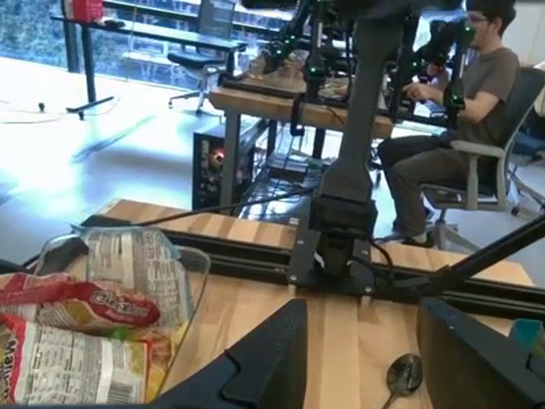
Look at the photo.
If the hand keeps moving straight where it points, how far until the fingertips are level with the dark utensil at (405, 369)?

31.5cm

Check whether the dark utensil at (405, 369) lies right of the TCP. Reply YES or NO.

YES

